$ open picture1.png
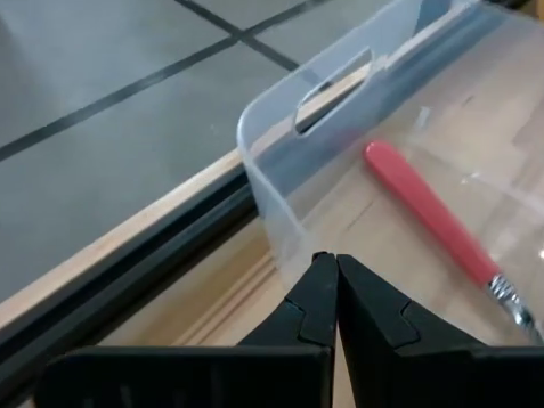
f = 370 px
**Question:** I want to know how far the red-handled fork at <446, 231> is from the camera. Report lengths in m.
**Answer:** 0.172 metres.

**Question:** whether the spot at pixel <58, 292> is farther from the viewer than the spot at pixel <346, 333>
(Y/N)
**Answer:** Y.

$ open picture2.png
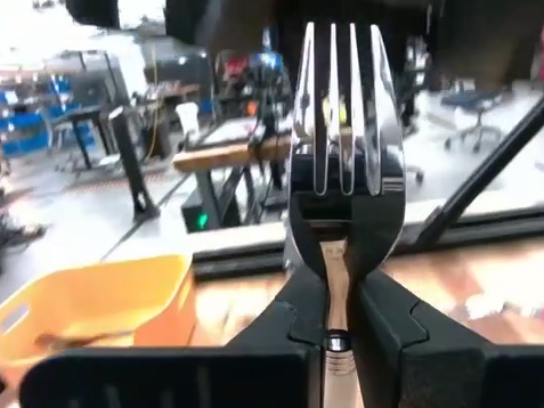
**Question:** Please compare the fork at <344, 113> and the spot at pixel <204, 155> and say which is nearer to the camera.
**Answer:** The fork at <344, 113>.

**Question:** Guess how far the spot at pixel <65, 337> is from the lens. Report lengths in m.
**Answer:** 0.472 metres.

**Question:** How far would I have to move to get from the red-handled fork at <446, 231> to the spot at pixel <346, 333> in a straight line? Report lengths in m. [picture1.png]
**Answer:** 0.110 metres.

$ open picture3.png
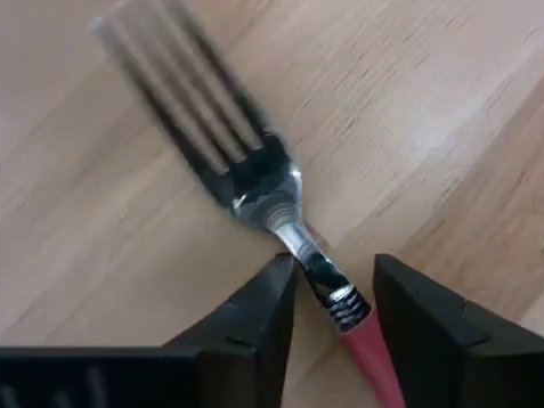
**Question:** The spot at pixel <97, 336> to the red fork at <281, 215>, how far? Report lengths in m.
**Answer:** 0.062 metres.

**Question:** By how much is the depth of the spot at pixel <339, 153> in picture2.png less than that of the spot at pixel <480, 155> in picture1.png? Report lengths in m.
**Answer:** 0.127 metres.

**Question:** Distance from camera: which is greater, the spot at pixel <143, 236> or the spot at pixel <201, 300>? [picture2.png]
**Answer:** The spot at pixel <143, 236>.

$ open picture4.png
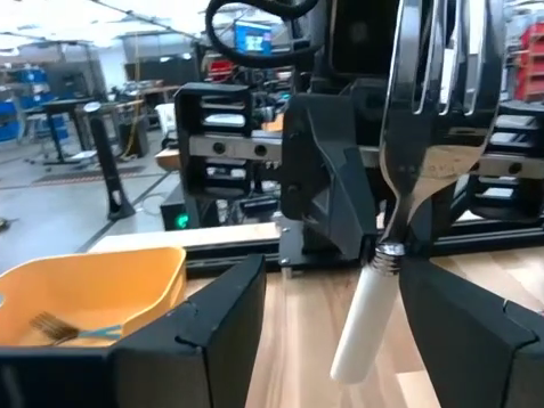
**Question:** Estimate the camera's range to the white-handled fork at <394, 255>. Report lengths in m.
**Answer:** 0.105 metres.

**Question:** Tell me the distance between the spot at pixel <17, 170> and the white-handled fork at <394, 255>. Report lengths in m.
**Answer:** 6.460 metres.

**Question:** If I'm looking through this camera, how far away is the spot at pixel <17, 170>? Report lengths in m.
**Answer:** 5.463 metres.

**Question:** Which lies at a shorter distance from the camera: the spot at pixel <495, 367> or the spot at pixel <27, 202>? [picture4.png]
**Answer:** The spot at pixel <495, 367>.

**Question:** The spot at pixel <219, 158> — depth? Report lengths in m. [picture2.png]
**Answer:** 1.527 metres.

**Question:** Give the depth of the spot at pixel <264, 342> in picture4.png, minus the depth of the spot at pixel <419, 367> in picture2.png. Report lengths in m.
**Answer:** 0.336 metres.

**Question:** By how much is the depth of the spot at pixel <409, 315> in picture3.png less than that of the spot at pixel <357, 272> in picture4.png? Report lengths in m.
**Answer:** 0.415 metres.

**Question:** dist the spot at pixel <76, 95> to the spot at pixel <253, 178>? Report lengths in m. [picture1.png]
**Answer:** 1.710 metres.

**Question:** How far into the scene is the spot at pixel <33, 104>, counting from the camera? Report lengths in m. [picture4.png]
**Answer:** 5.283 metres.

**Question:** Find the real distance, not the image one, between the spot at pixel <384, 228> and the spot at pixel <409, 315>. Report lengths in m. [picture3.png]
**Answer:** 0.032 metres.

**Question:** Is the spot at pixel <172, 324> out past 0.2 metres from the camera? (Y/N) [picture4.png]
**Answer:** N.

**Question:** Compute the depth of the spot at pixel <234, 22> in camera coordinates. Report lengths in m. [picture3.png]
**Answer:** 0.106 metres.

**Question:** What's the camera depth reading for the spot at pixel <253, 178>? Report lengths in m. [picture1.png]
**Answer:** 0.179 metres.

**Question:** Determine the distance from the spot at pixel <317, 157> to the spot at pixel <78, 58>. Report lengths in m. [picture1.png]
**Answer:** 1.938 metres.

